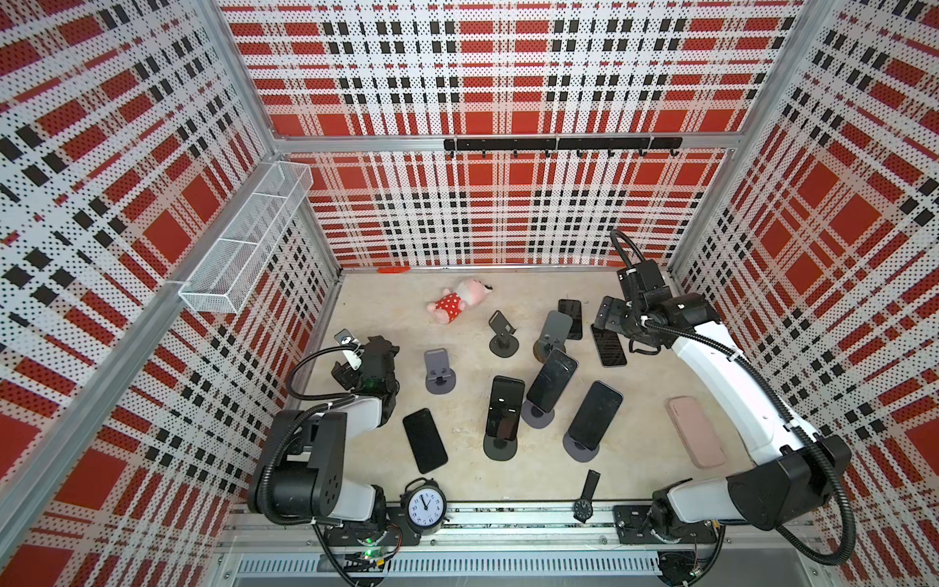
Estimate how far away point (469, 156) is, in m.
0.965
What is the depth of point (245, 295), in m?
0.676
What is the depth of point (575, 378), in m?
0.828
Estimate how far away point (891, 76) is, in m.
0.594
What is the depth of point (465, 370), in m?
0.996
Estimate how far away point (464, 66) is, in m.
0.795
